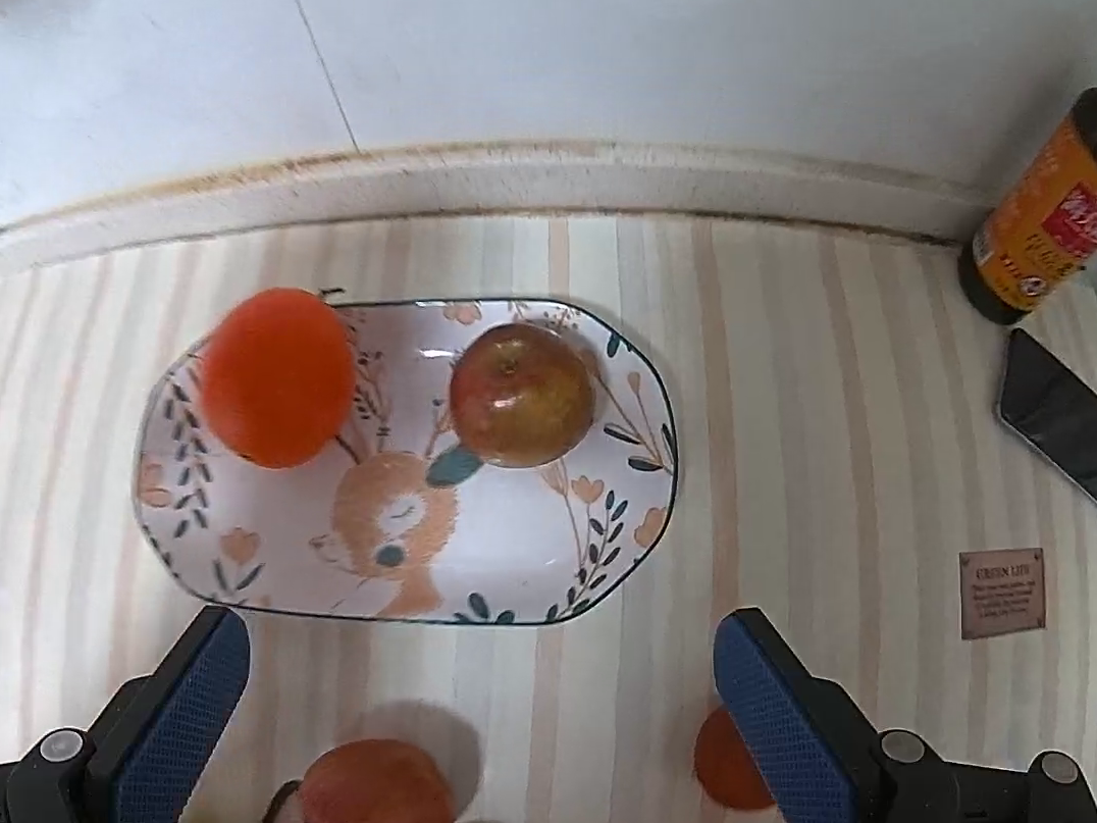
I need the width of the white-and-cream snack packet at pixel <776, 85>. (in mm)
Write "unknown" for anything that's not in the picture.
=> unknown
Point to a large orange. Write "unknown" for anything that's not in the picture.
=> <277, 376>
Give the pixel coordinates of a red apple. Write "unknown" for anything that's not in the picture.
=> <522, 395>
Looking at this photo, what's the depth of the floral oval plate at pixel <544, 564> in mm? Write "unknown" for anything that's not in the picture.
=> 289mm
